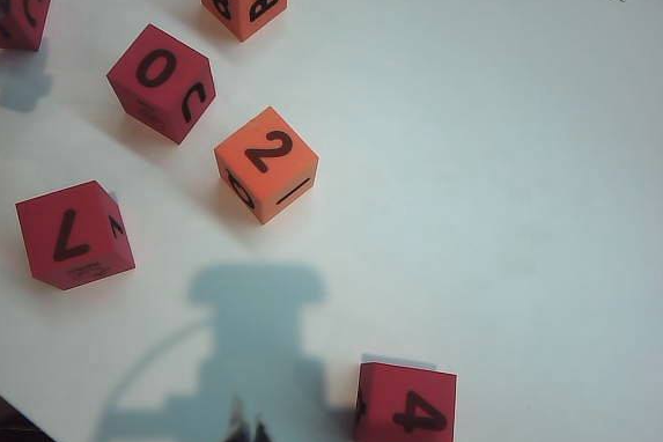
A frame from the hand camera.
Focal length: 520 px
Drag the red block at (x=73, y=228) horizontally toward the nearest side edge of the frame. Which of its sides is at the back, right or left?
right
Would swinging the camera left bring the red block at (x=73, y=228) closer to the middle of the image?
yes
